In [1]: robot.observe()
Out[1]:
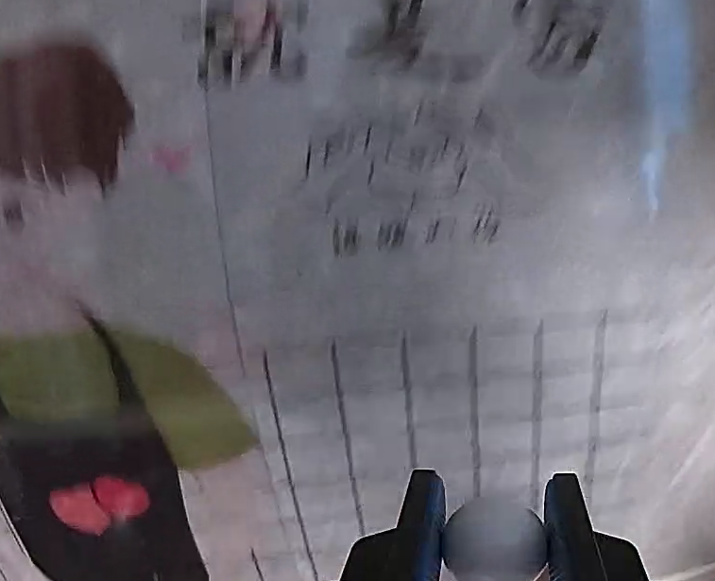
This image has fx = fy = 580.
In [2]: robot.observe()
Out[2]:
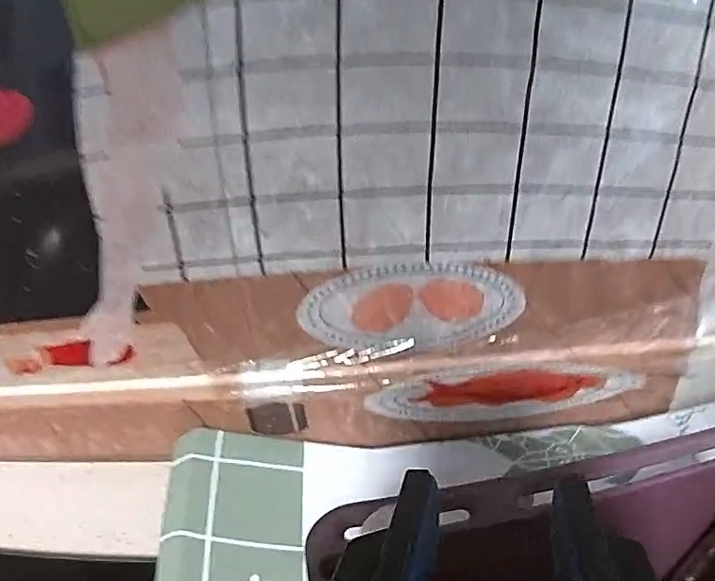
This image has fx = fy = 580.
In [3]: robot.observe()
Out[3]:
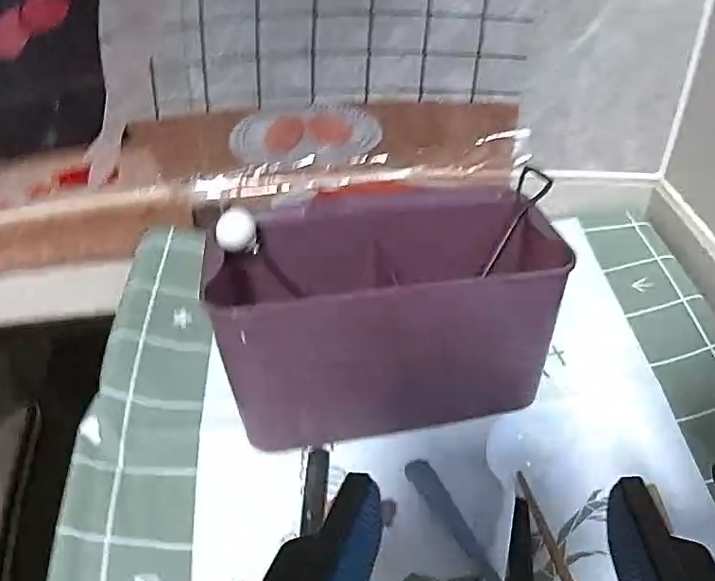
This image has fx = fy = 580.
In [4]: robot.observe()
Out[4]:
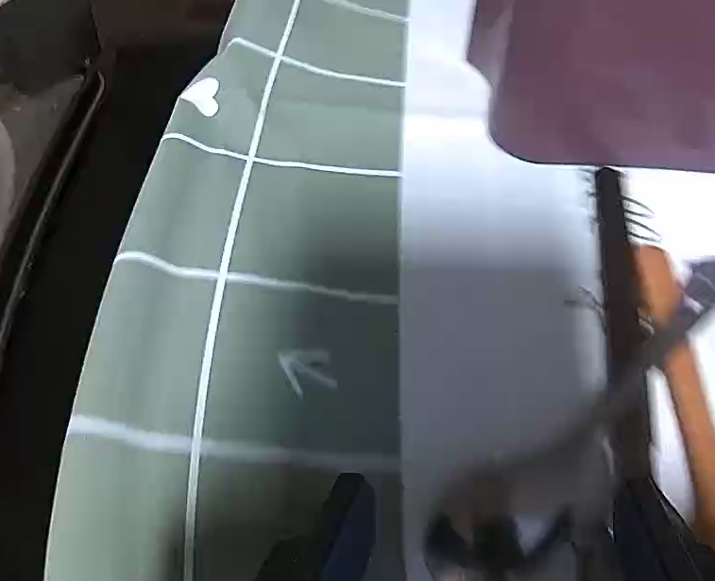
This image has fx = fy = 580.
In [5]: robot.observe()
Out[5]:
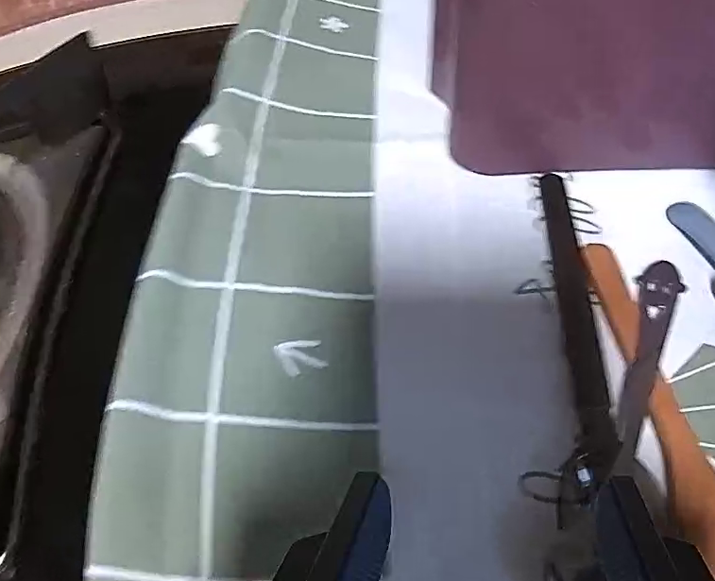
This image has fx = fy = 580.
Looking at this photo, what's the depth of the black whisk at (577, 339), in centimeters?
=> Around 18 centimetres.
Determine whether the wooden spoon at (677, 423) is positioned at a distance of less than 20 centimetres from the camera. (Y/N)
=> Y.
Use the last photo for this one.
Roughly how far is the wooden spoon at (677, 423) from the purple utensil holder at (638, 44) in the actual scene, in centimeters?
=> Around 13 centimetres.
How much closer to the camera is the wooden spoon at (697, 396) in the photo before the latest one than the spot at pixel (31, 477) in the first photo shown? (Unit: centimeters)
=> 22 centimetres.
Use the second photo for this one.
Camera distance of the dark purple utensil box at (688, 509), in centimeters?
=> Around 19 centimetres.
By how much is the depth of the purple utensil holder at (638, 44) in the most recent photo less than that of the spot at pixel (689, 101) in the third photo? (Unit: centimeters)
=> 24 centimetres.
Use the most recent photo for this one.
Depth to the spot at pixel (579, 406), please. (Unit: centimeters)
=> Around 17 centimetres.
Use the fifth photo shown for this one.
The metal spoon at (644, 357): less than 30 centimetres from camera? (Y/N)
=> Y.
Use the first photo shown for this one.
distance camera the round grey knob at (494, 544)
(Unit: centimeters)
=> Around 10 centimetres.
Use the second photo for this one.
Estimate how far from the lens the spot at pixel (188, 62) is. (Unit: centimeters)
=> Around 22 centimetres.
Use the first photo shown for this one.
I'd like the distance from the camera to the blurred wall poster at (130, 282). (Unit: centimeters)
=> Around 32 centimetres.
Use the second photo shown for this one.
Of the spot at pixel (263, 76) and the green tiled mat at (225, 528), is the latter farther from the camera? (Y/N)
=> Y.
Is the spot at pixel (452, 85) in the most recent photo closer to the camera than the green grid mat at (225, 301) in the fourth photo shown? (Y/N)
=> N.
